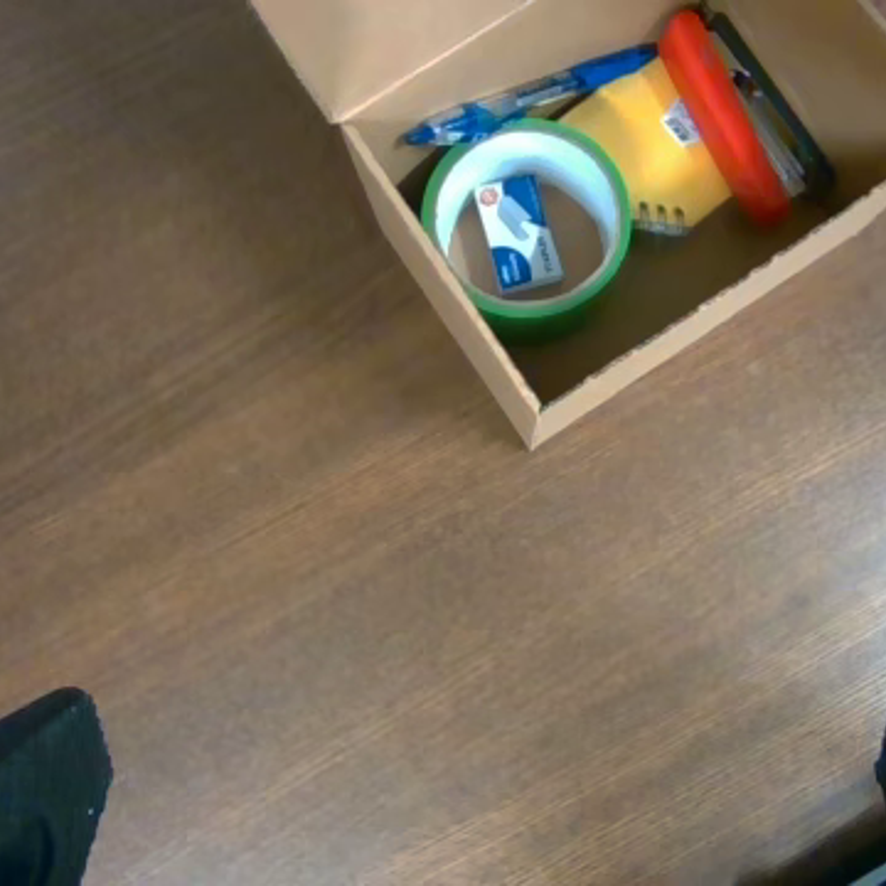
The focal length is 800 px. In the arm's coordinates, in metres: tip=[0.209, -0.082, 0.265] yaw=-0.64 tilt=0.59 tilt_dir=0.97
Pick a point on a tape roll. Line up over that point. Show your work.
Tape roll: pixel (537, 148)
Spot straight below the gripper: (519, 598)
Gap right in the picture ≈ 0.008 m
Gap up in the picture ≈ 0.200 m
Picture right, in the arm's axes = (cos(yaw), sin(yaw)) = (cos(-0.64), sin(-0.64)) = (0.802, -0.597)
Picture up, in the arm's axes = (-sin(yaw), cos(yaw)) = (0.597, 0.802)
Move = gap right × picture right + gap up × picture up = 0.008 × (0.802, -0.597) + 0.200 × (0.597, 0.802) = (0.126, 0.156) m
New position = tip + move = (0.209, -0.082) + (0.126, 0.156) = (0.335, 0.074) m
Distance to move = √(0.126² + 0.156²) = 0.201 m
Lined up to begin with (within 0.02 m)? 0.201 ≥ 0.02, so no
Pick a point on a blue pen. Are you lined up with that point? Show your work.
Blue pen: pixel (478, 119)
Spot straight below the gripper: (519, 598)
Gap right in the picture ≈ -0.018 m
Gap up in the picture ≈ 0.201 m
Picture right, in the arm's axes = (cos(yaw), sin(yaw)) = (cos(-0.64), sin(-0.64)) = (0.802, -0.597)
Picture up, in the arm's axes = (-sin(yaw), cos(yaw)) = (0.597, 0.802)
Move = gap right × picture right + gap up × picture up = -0.018 × (0.802, -0.597) + 0.201 × (0.597, 0.802) = (0.106, 0.172) m
New position = tip + move = (0.209, -0.082) + (0.106, 0.172) = (0.315, 0.090) m
Distance to move = √(0.106² + 0.172²) = 0.202 m
Lined up (within 0.02 m)? 0.202 ≥ 0.02, so no
